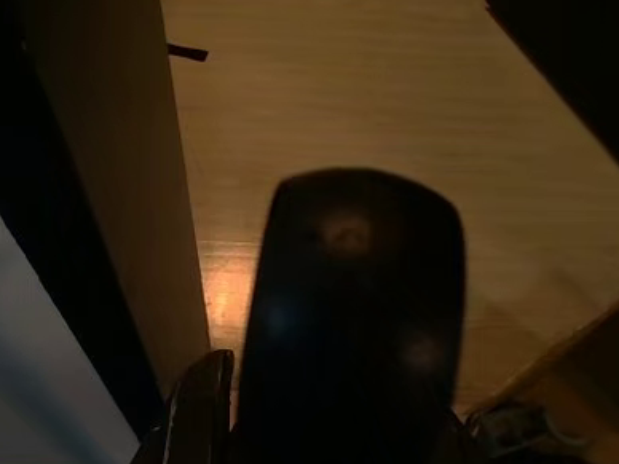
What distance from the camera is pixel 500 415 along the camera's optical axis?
0.684m

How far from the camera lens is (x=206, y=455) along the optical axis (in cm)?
7.5

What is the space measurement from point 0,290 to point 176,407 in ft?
0.537

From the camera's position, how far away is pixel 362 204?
0.226 ft

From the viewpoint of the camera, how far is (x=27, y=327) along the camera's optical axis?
0.247m

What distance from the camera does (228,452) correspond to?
7.8 cm

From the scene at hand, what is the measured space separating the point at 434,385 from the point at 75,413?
0.338 m

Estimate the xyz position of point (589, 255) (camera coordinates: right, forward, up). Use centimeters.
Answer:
(35.1, 85.6, -3.1)

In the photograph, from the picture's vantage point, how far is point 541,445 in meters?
0.665

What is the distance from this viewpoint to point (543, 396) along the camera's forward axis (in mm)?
717

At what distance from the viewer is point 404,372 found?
0.230 ft

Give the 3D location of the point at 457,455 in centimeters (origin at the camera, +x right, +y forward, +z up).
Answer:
(1.7, 7.5, -2.6)

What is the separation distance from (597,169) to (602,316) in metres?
0.319

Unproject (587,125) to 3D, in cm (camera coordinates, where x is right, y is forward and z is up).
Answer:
(38.0, 93.7, 14.7)

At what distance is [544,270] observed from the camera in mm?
840
